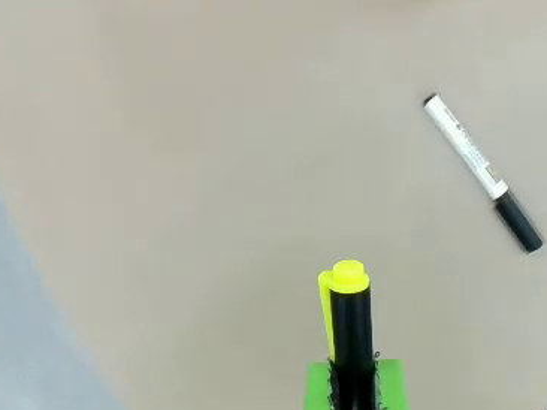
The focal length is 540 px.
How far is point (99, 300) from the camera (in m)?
0.413
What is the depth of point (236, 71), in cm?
38.2
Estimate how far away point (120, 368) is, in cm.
42.1
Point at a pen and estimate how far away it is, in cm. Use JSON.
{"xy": [510, 211], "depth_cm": 38.3}
